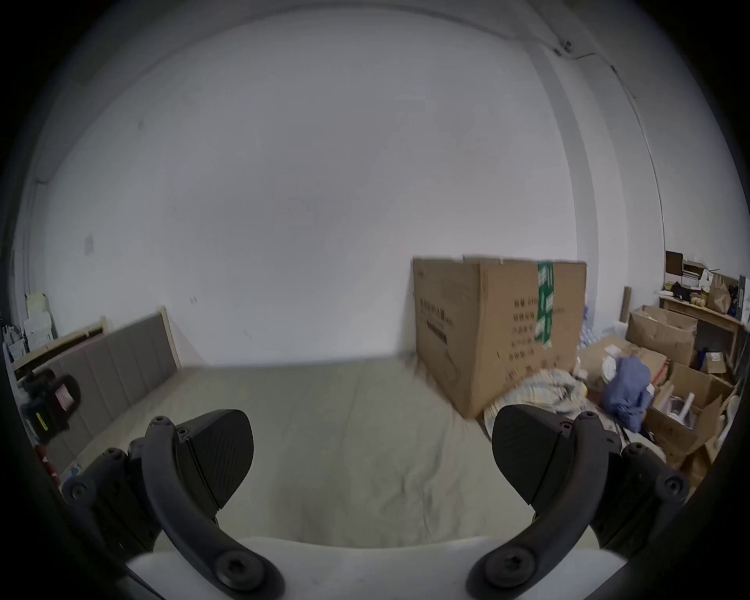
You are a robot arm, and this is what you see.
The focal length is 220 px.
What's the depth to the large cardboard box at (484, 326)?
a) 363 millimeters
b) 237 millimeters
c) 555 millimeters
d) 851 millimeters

c)

